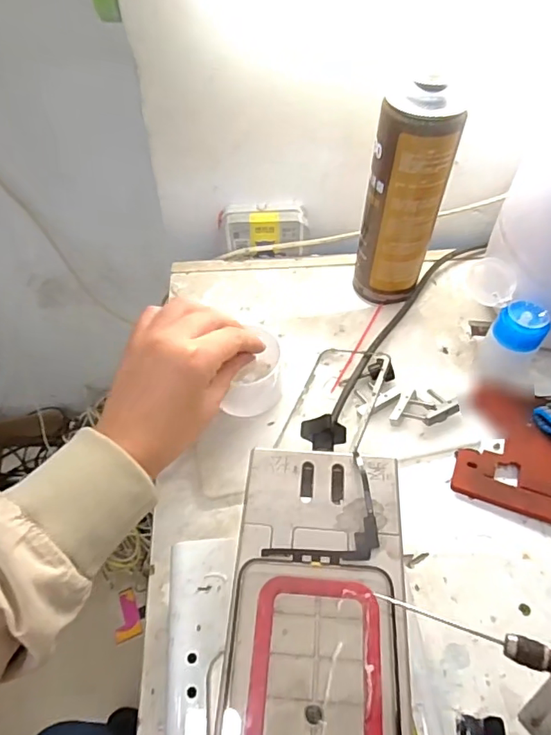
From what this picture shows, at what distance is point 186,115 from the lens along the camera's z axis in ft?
1.577

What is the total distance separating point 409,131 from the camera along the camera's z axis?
38.1cm

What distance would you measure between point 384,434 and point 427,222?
0.191 meters

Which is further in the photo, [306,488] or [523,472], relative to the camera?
[523,472]

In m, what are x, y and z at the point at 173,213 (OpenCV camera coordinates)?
(-0.110, -0.165, 0.549)

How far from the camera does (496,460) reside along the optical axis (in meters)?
0.416

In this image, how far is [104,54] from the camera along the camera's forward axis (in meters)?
0.624

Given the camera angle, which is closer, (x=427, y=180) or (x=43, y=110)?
(x=427, y=180)

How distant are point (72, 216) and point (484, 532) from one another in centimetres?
66.2

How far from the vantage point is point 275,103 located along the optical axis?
1.577 feet

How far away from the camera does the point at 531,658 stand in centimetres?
18.8

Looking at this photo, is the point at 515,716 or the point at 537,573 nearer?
the point at 515,716

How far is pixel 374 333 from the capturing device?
48.7 cm

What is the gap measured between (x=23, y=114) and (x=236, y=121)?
31.3cm

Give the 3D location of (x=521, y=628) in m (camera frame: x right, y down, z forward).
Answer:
(0.168, 0.178, 0.350)

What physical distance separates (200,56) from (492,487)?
0.437 m

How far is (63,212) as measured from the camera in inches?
28.58

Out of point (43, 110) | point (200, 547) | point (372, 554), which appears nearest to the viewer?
point (372, 554)

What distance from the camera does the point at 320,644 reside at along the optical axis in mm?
211

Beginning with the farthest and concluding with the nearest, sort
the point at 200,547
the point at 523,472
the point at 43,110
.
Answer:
the point at 43,110
the point at 523,472
the point at 200,547

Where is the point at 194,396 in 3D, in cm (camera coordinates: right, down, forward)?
(-5.3, 1.9, 34.0)

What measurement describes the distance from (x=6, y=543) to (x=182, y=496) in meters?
0.151
